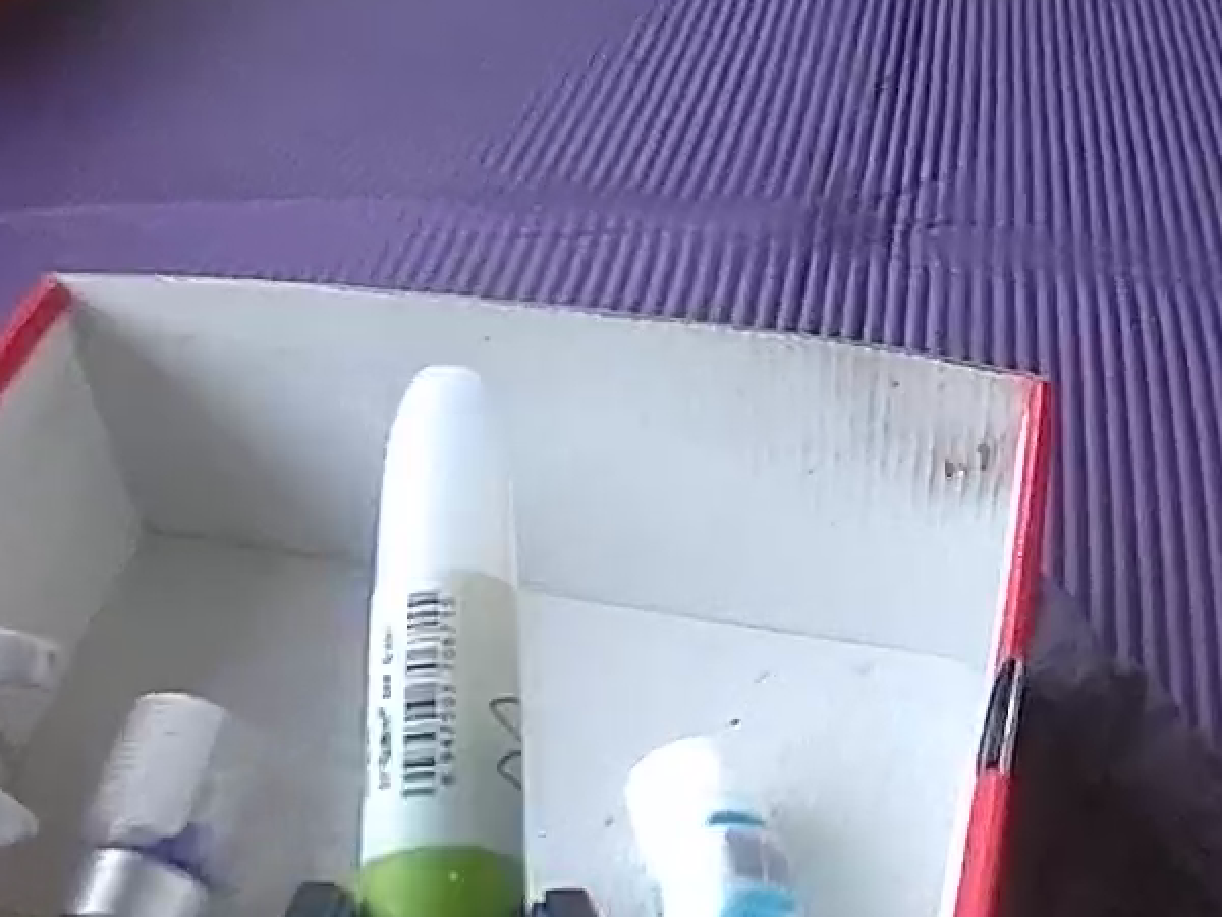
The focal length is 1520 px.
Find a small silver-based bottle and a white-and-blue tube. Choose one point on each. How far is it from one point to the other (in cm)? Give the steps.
Small silver-based bottle: at (157, 828), depth ≈ 37.6 cm
White-and-blue tube: at (717, 848), depth ≈ 35.1 cm
Difference across the image ≈ 13.7 cm
Depth difference = 37.6 − 35.1 = 2.5 cm
Straight-line distance = √(difference across the image² + depth difference²) = √(13.7² + 2.5²) = 13.9 cm
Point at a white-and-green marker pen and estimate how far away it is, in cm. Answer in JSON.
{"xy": [442, 726], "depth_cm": 14.2}
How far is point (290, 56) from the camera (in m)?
0.84
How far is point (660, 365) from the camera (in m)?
0.38
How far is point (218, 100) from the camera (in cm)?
81.4
